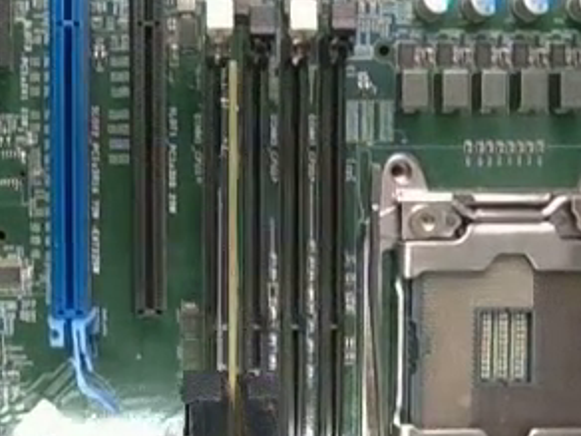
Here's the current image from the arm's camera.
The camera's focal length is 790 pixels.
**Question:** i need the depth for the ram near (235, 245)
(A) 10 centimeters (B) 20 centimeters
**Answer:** B

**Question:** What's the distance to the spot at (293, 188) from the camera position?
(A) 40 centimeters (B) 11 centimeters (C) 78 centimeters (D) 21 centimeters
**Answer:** D

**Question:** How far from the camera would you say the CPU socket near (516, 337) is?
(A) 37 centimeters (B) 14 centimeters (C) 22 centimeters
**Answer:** C

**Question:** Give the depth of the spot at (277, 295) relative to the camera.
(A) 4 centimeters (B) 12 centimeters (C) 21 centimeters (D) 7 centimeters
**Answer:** C

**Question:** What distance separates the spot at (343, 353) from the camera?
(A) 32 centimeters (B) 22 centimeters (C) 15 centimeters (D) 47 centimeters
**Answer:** B

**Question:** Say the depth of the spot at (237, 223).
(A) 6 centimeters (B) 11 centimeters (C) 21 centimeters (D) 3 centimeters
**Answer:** C

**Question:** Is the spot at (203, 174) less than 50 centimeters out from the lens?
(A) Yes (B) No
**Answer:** A

